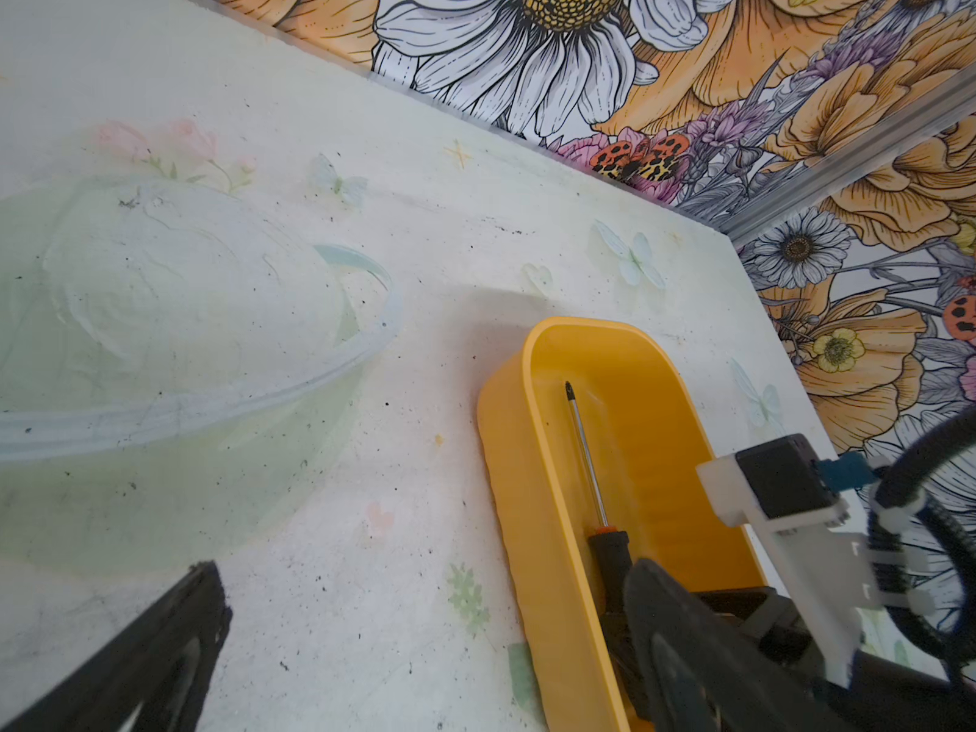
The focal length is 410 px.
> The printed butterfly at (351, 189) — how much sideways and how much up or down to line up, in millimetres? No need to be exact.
left 54 mm, up 52 mm
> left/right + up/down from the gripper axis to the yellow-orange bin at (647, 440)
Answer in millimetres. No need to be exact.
right 176 mm, down 114 mm
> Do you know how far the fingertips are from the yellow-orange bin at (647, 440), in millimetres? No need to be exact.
287 mm
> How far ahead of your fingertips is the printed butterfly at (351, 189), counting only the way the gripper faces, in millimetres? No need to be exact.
268 mm
